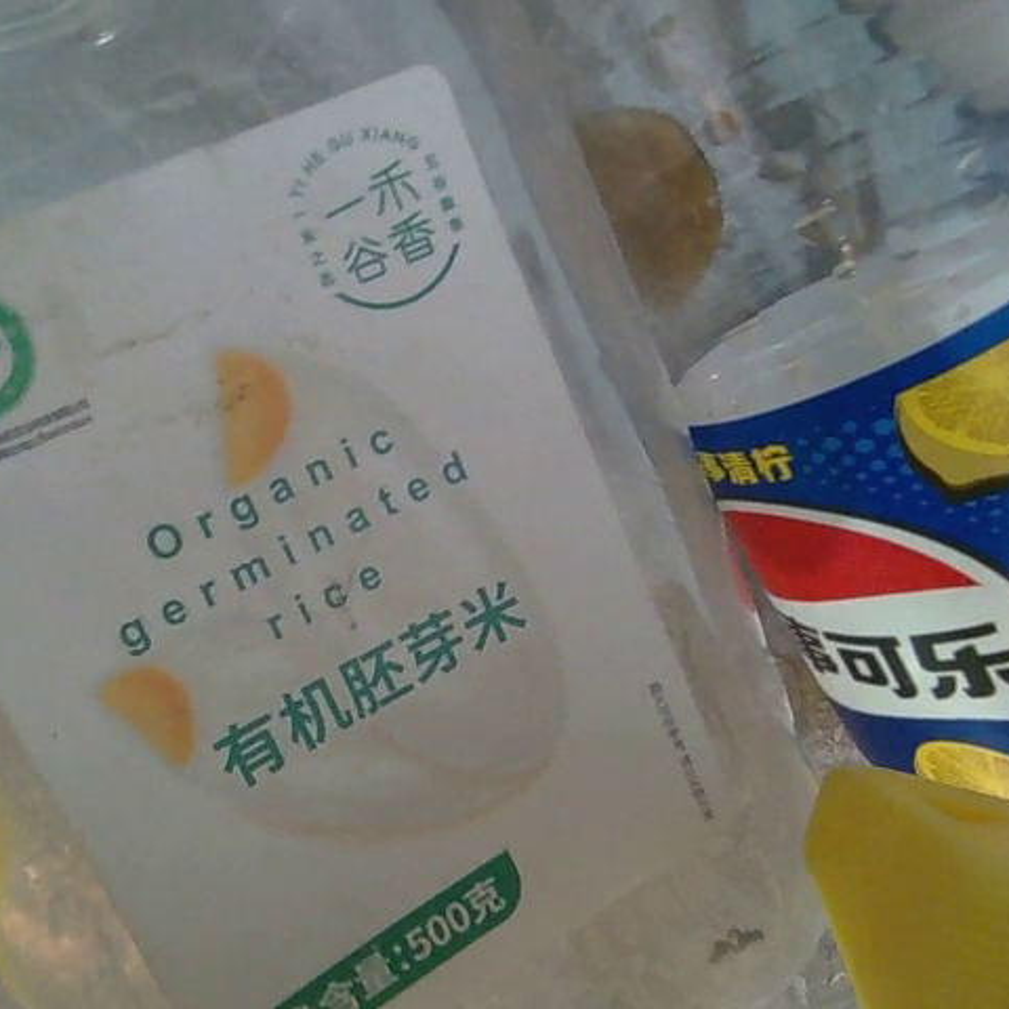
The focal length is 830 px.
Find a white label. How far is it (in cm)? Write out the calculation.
Pixel: (219, 436)
Opposite edges: (1, 697), (593, 462)
Apparent size = √((593 - 1)² + (697 - 462)²) = 637 px
True size ≈ 6.0 cm
Depth = focal length · true size / apparent size = 830 · 6.0 / 637 = 7.8 cm
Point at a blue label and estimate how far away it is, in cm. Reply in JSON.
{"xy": [892, 499], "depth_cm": 9.1}
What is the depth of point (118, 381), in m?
0.07
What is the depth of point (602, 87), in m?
0.13
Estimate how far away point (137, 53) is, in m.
0.12
